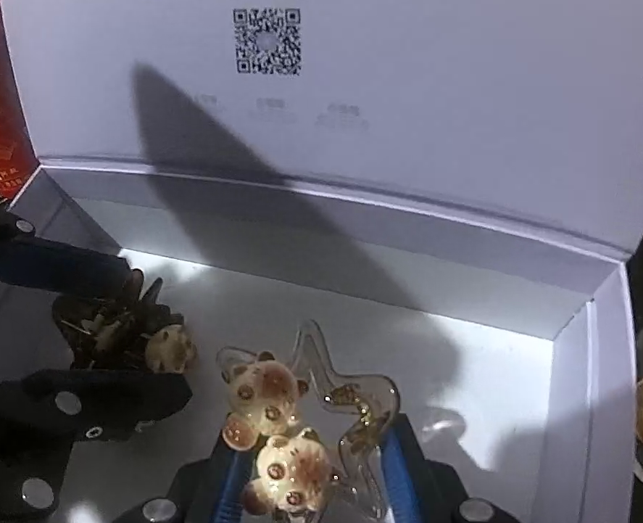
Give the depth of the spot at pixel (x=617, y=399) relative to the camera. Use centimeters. 9.8 centimeters.
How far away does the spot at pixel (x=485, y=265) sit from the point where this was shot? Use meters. 0.129 meters.
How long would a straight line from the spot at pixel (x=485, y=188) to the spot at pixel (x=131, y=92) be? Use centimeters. 10.7 centimeters.
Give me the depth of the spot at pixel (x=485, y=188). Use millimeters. 111 millimeters.
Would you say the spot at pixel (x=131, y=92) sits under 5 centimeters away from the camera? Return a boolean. False
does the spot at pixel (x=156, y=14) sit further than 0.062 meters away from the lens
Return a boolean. True
